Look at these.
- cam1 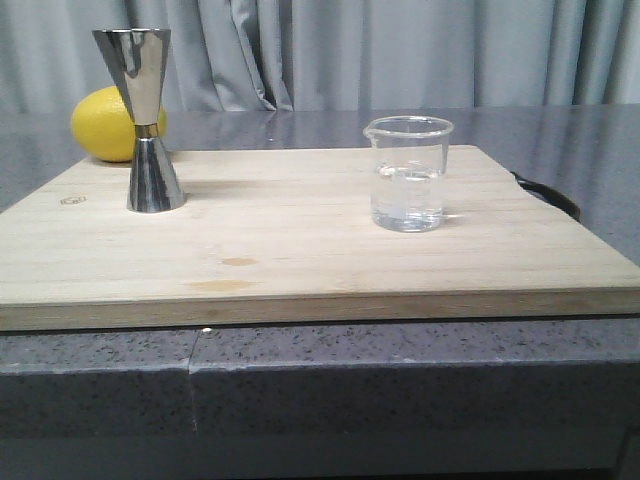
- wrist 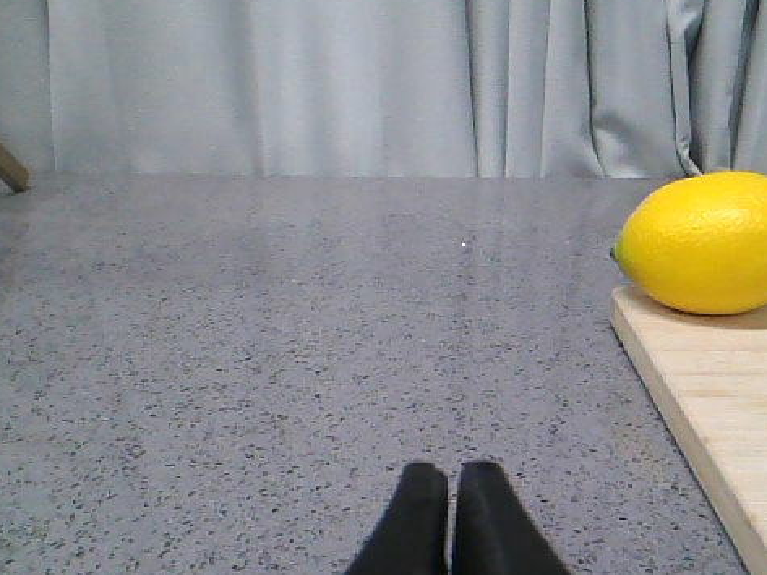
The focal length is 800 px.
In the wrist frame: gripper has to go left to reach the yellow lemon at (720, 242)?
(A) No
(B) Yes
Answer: A
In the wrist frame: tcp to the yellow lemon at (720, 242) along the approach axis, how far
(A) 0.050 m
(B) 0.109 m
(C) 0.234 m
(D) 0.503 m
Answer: C
